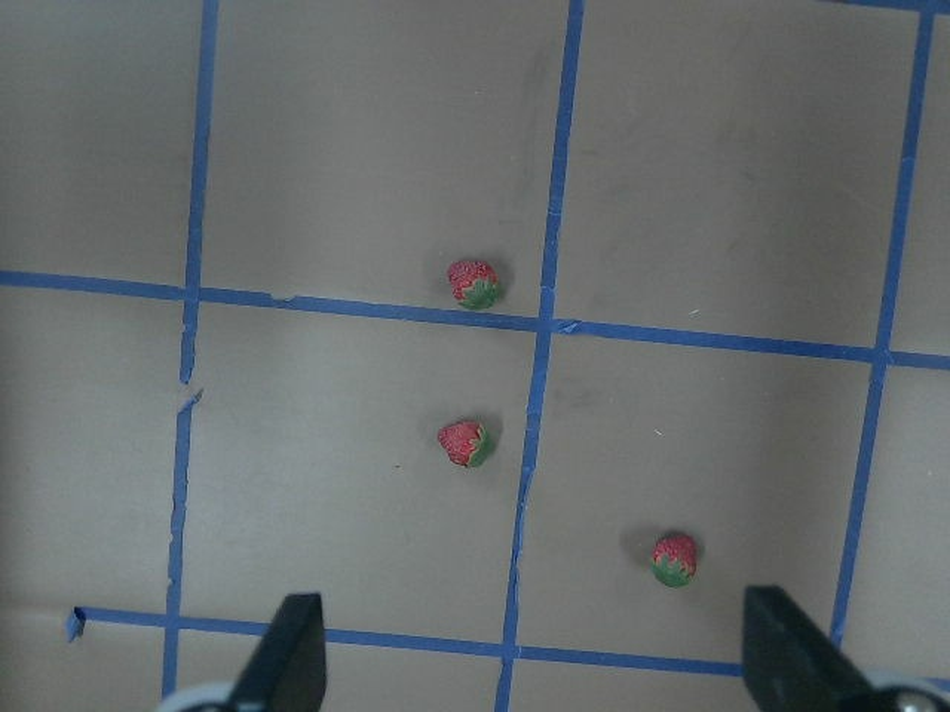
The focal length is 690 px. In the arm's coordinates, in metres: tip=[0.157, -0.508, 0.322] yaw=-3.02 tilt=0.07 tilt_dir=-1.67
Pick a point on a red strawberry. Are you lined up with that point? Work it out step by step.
Red strawberry: at (472, 281)
Going straight down, the gripper lands at: (492, 425)
Error right in the image ≈ -0.012 m
Error up in the image ≈ 0.098 m
Image right, in the arm's axes = (cos(yaw), sin(yaw)) = (cos(-3.02), sin(-3.02)) = (-0.993, -0.121)
Image up, in the arm's axes = (-sin(yaw), cos(yaw)) = (0.121, -0.993)
Move = error right · image right + error up · image up = -0.012 · (-0.993, -0.121) + 0.098 · (0.121, -0.993) = (0.024, -0.096) m
New position = tip + move = (0.157, -0.508) + (0.024, -0.096) = (0.181, -0.604) m
Length of the move = √(0.024² + (-0.096)²) = 0.099 m
Lined up (within 0.02 m)? 0.099 ≥ 0.02, so no
